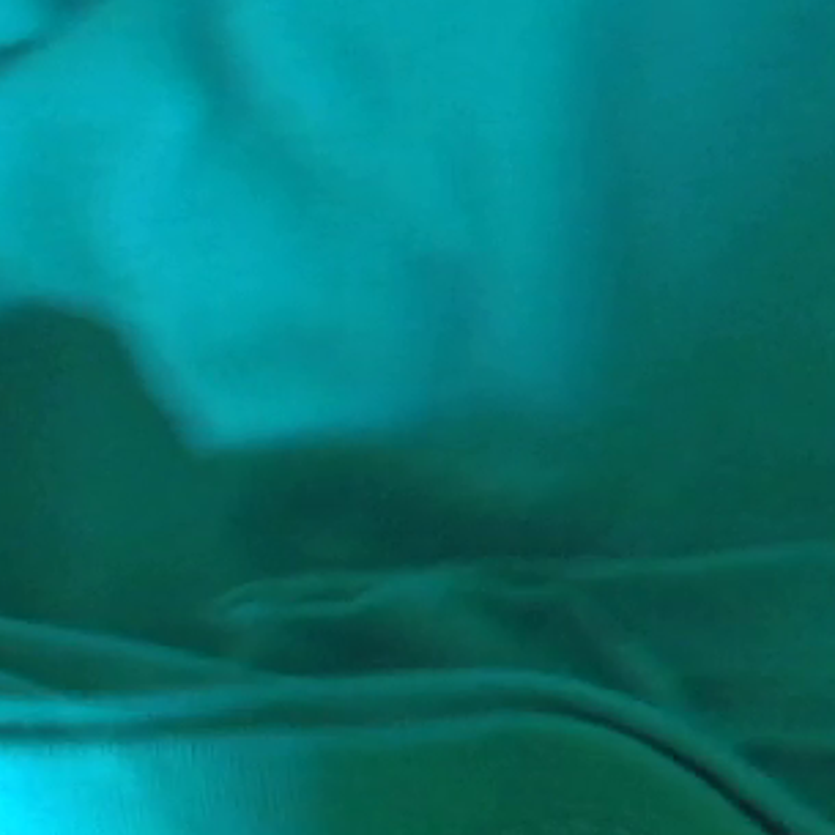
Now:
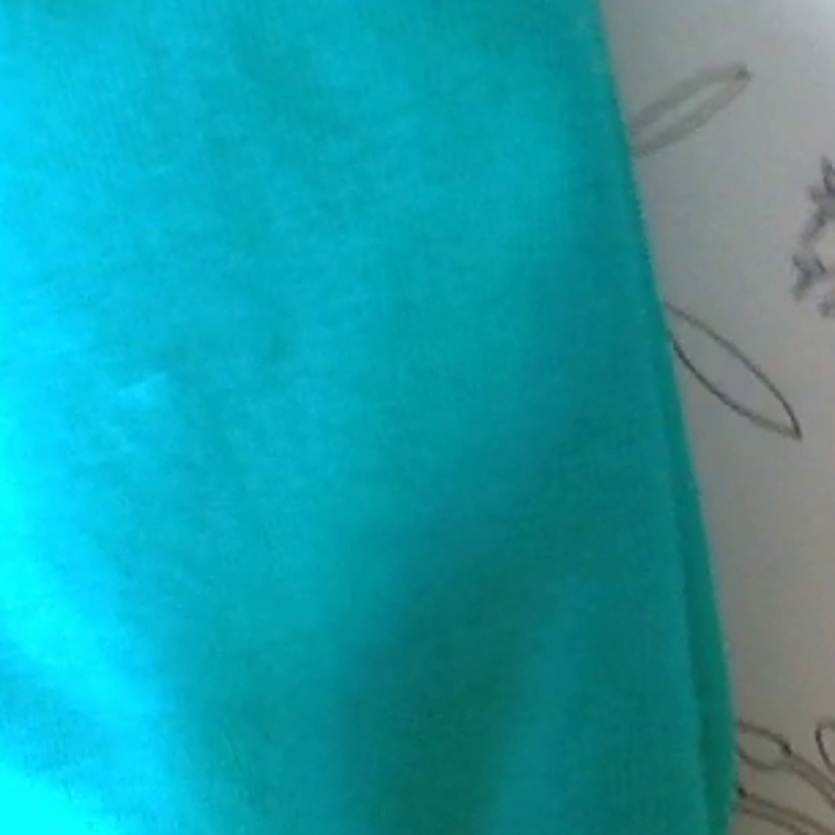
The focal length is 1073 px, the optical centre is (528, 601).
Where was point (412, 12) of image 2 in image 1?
out of view
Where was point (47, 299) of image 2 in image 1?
out of view
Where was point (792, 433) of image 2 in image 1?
out of view
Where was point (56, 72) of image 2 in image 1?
out of view
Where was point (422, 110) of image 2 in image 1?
out of view
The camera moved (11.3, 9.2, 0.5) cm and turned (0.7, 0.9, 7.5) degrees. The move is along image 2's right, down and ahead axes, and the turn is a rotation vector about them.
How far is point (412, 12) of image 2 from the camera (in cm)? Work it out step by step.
In image 1: out of view, so can't triangulate
Depth by eye ≈ 7.7 cm
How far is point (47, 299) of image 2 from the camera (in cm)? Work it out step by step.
In image 1: out of view, so can't triangulate
Depth by eye ≈ 8.8 cm
